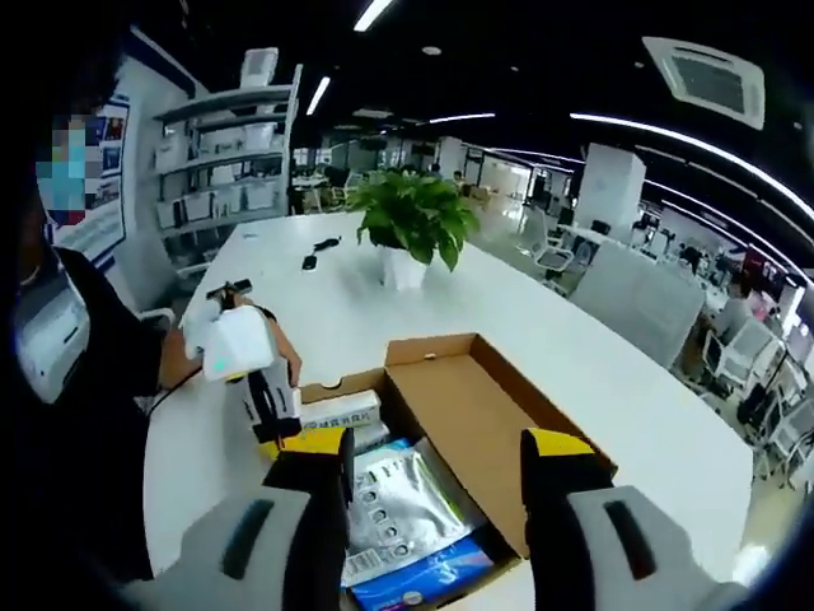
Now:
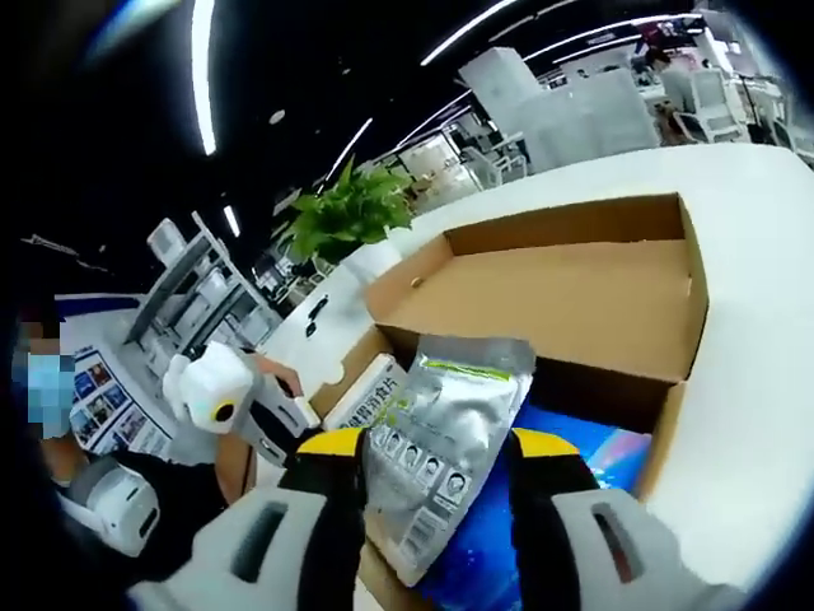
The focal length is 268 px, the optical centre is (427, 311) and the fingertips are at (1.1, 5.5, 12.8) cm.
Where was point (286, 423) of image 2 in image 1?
[277, 403]
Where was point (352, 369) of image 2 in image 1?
[345, 387]
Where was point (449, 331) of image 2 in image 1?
[434, 437]
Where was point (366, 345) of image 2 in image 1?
[367, 378]
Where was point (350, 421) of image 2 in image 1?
[321, 423]
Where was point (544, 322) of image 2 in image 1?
[484, 479]
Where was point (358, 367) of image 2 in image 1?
[350, 388]
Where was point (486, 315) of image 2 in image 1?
[459, 443]
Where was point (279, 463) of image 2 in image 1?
[249, 422]
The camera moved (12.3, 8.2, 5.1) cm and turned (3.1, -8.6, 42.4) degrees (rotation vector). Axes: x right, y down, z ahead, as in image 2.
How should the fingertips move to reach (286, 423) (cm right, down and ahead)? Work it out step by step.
Same point in image 1: (277, 403)
Lens distortion: too large to triangulate
Estimated depth: about 20.8 cm
Right of the camera: about -13.1 cm
Down from the camera: about 10.4 cm
Offset = (right, down, depth) - fingertips = (-13.1, 10.4, 20.8) - (1.1, 5.5, 12.8) = (-14.2, 4.9, 8.0) cm
Would closing now pinch that exact spot? no
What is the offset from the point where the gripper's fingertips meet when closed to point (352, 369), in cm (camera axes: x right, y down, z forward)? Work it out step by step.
Same point in image 1: (345, 387)
Lens distortion: small
With the camera's turn undone = (345, 387) rotated by (-3.1, 8.6, -42.4) degrees = (460, 422)
Parallax in x = 460 - 352 = 108 px
Pixels from centre = 460 - 427 = 33 px
Depth = (focal length * move right - pixels from centre * move ahead) / parallax = (268 * 12.3 - 33 * 5.1) / 108 = (3296.4 - 168.3) / 108 = 3128.1 / 108 = 29.0 cm
Right of the camera: about -8.5 cm
Down from the camera: about 6.6 cm
Offset = (right, down, depth) - fingertips = (-8.5, 6.6, 29.0) - (1.1, 5.5, 12.8) = (-9.6, 1.1, 16.2) cm
Would closing now pinch that exact spot? no
